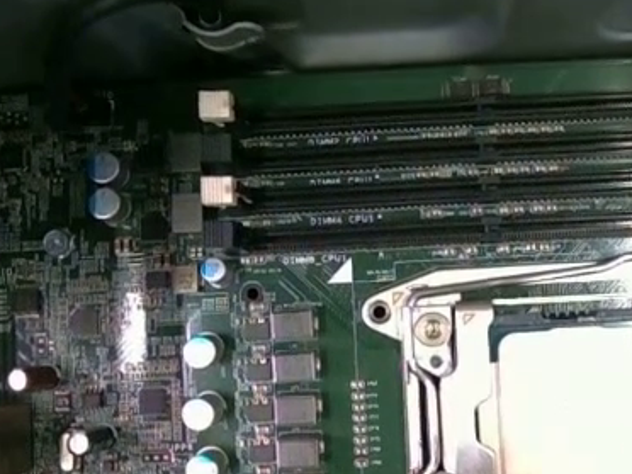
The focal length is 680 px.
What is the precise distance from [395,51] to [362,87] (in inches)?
0.48

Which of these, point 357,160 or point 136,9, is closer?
point 136,9

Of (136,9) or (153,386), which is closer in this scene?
(136,9)

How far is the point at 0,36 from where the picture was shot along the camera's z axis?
0.16 meters

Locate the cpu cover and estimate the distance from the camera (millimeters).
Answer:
[456, 418], 158 millimeters

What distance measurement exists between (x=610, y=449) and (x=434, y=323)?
5.2 cm

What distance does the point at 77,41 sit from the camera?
160 millimetres

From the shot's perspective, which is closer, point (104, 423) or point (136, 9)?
point (136, 9)

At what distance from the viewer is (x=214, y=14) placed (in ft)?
0.51

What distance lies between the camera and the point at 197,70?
178 mm

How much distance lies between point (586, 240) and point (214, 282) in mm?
93

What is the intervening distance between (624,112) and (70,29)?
0.428 feet

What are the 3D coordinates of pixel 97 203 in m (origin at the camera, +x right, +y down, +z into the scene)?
(-0.053, -0.008, 0.171)

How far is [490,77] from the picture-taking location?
17.2 cm

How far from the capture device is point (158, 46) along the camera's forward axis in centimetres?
16.6

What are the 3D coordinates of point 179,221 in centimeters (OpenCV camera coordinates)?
(-3.3, -0.4, 17.1)

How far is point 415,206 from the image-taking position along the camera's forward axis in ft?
0.56

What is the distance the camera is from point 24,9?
0.15 meters
